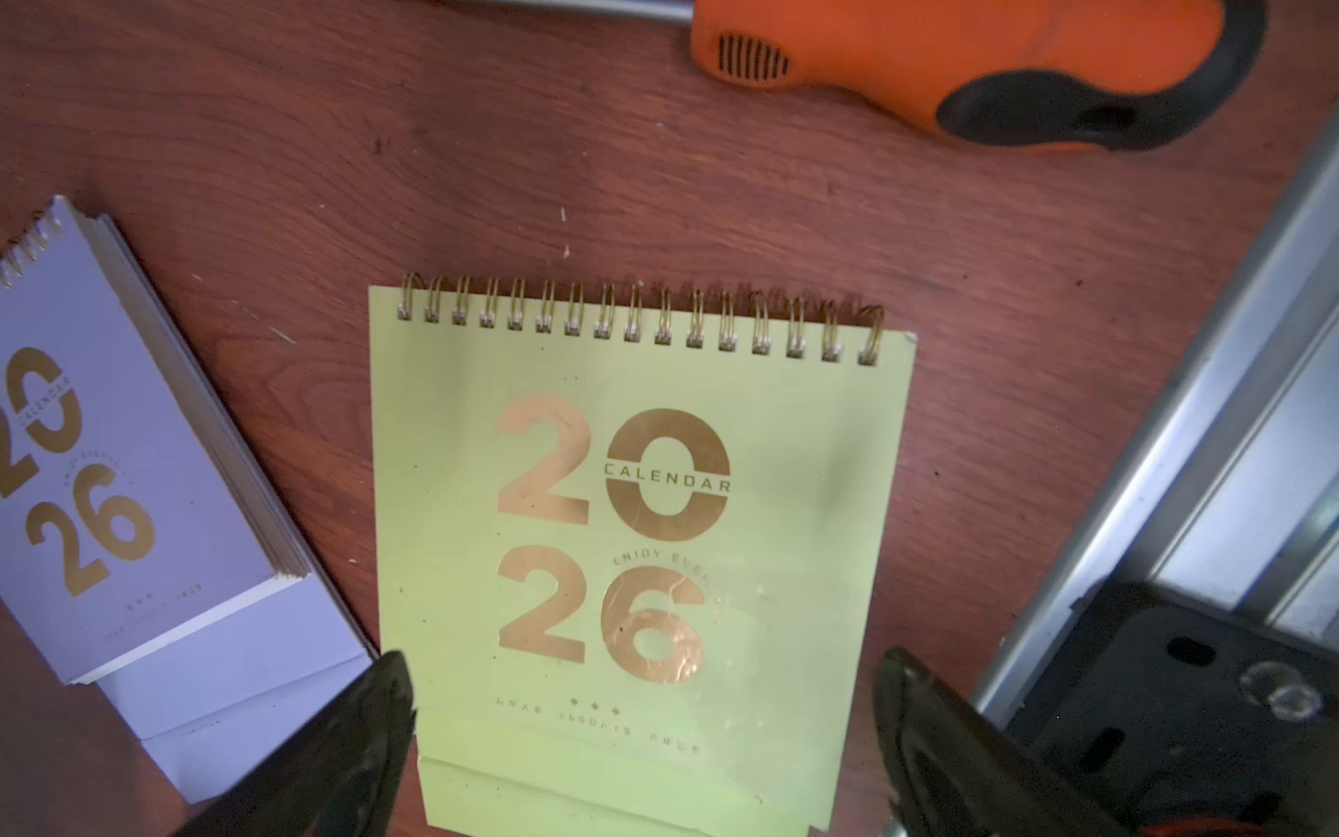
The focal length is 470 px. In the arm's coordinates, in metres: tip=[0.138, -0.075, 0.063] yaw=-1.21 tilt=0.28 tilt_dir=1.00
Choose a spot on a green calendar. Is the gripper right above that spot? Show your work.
Green calendar: pixel (639, 508)
Where the gripper would land: (677, 562)
Gap right in the picture ≈ -0.011 m
Gap up in the picture ≈ 0.015 m
Picture right, in the arm's axes = (cos(yaw), sin(yaw)) = (cos(-1.21), sin(-1.21)) = (0.353, -0.936)
Picture up, in the arm's axes = (-sin(yaw), cos(yaw)) = (0.936, 0.353)
Move = gap right × picture right + gap up × picture up = -0.011 × (0.353, -0.936) + 0.015 × (0.936, 0.353) = (0.010, 0.016) m
Goal = tip + move = (0.138, -0.075) + (0.010, 0.016) = (0.148, -0.059) m
Distance to move = √(0.010² + 0.016²) = 0.019 m
Lined up (within 0.02 m)? 0.019 < 0.02, so yes
